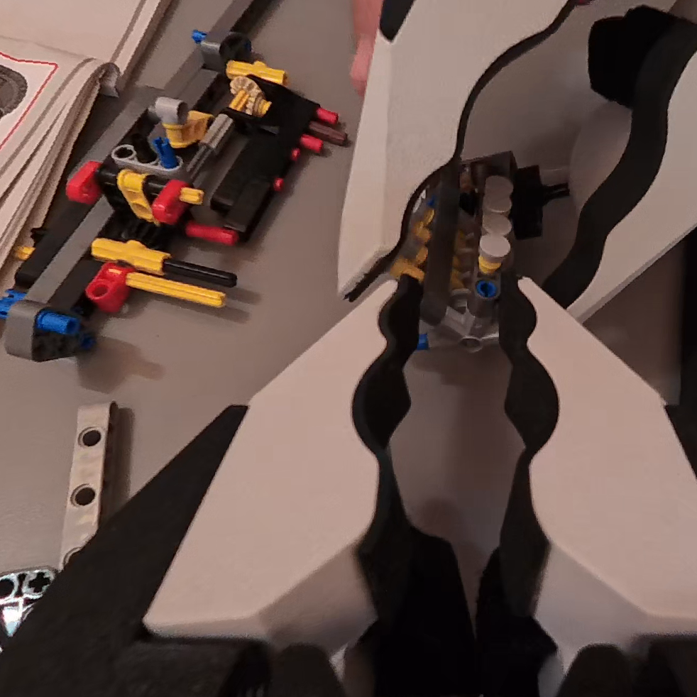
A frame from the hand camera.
Is the camera closer to the small engine assembly located at (467, 253) than to the spot at (269, 675)? (Y/N)
N
Guess how far the spot at (237, 105) is from the lens. [centimetres]
Close to 23.3 cm.
which is deeper the spot at (213, 310) or the spot at (399, 629)
Farther: the spot at (213, 310)
Quick one: depth of the spot at (203, 165) (centimetres)?
About 22.1 cm from the camera.
14 cm: is the spot at (295, 273) farther than that from the camera? (Y/N)
Y
Could you check if the spot at (135, 566) is closer to the camera than 4 cm? (Y/N)
N
Estimate, in the real 3D scene, the distance from the spot at (269, 675) to the small engine assembly located at (467, 253). [centimetres]
They're about 11.2 cm apart.
